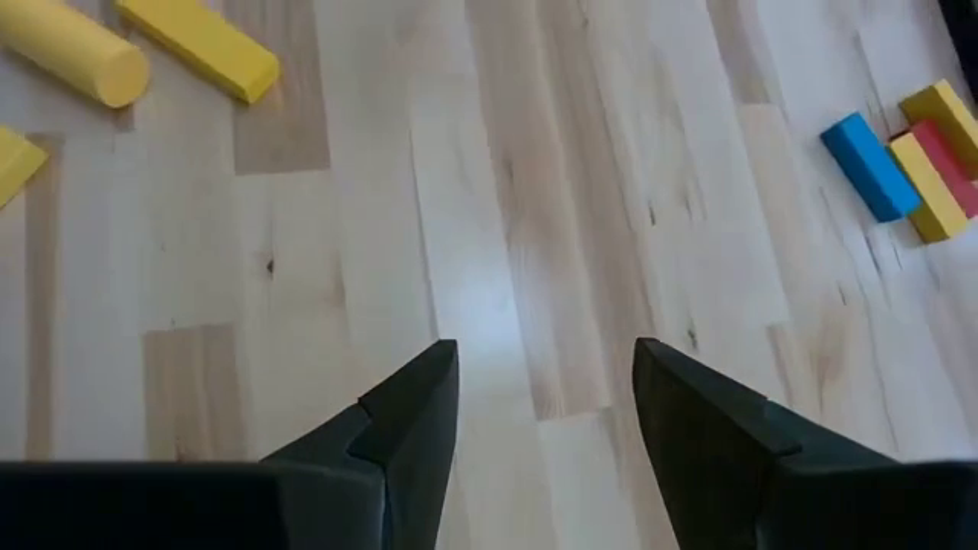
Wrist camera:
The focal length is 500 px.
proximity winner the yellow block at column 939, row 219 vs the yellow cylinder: the yellow cylinder
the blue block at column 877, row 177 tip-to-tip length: 76 millimeters
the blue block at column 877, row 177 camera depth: 329 millimeters
